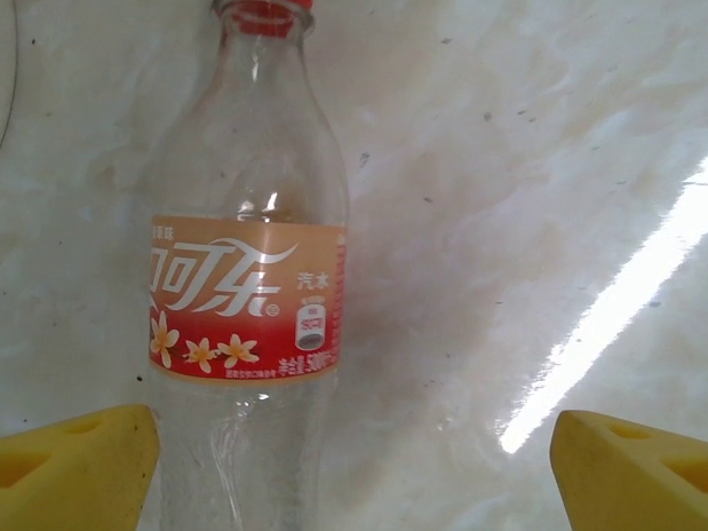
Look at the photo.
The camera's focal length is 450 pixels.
The range from the camera to pixel [334, 438] is 18.3 cm.
Along the optical axis, pixel [16, 29] lies beyond pixel [259, 9] by 5.2 cm.
The vector from pixel [16, 29] to pixel [324, 361] has a length of 19.2 cm.
Pixel [661, 149] appears at a camera distance of 15.7 cm.
Pixel [334, 438] lies at a distance from pixel [259, 9] of about 15.7 cm.
